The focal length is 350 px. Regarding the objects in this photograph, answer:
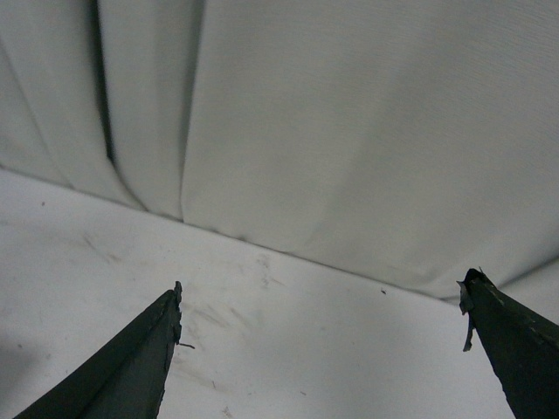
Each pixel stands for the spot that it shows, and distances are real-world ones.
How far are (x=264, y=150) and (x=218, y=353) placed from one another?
19.8 cm

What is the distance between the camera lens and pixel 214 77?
0.236 meters

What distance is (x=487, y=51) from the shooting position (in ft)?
0.639

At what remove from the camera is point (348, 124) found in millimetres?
248

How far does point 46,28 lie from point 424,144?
0.267 m

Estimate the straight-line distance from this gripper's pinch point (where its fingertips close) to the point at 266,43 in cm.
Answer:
17.1

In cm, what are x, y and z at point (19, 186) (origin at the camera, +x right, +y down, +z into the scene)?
(-31.0, -3.3, 41.0)

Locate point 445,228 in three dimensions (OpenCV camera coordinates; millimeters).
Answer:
(150, 13, 315)

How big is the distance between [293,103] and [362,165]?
2.97 inches

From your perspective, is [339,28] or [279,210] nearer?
[339,28]

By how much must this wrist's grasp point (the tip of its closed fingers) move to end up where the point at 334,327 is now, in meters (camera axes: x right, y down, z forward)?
(0.051, 0.103, 0.280)

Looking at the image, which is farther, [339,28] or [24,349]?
[24,349]

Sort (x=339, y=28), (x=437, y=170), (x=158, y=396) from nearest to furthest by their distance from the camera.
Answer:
(x=158, y=396)
(x=339, y=28)
(x=437, y=170)

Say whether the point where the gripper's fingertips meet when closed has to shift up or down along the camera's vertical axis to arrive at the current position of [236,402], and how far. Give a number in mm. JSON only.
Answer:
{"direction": "down", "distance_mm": 146}

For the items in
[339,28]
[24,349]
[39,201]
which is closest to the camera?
[339,28]

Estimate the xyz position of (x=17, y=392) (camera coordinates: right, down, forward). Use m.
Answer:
(-0.209, 0.143, 0.275)

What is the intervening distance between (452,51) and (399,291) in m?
0.308

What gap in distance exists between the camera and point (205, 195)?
13.89 inches

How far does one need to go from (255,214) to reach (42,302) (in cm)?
22.0

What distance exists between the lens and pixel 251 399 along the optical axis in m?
0.312

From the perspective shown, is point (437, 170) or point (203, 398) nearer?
point (437, 170)

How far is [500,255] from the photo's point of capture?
0.333 meters

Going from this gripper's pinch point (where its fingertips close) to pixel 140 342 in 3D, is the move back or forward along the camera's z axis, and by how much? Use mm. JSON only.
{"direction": "back", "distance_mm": 23}

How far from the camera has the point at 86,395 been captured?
0.210 feet

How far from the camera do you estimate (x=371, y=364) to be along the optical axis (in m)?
0.361

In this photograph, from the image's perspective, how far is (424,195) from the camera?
0.940ft

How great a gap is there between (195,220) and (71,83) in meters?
0.189
